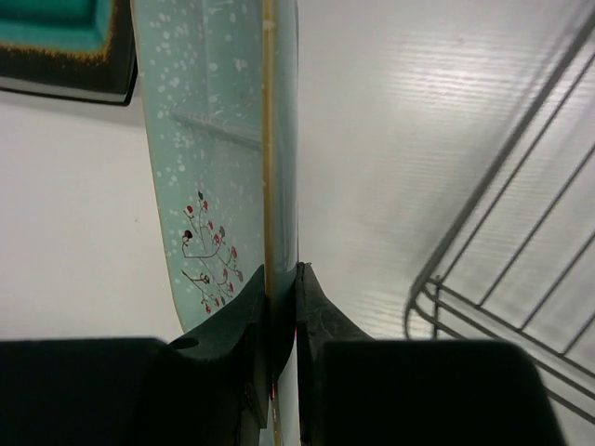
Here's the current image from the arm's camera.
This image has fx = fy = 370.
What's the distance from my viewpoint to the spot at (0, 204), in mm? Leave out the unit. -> 332
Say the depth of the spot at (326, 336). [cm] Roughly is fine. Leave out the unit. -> 8
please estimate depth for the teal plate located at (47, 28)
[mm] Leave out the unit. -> 258
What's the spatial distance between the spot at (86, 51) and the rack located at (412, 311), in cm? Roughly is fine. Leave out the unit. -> 29
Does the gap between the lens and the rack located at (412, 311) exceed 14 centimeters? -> Yes.
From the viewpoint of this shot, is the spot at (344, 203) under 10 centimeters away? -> No.
